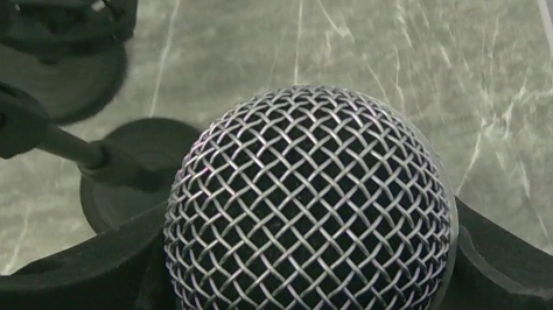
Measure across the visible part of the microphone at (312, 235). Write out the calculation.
Physical span ≈ 5.0 cm
Endpoints: (165, 235), (455, 235)
Span in the image = 455 - 165 = 290 px
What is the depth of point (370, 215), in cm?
7.8
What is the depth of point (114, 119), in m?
0.422
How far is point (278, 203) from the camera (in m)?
0.078
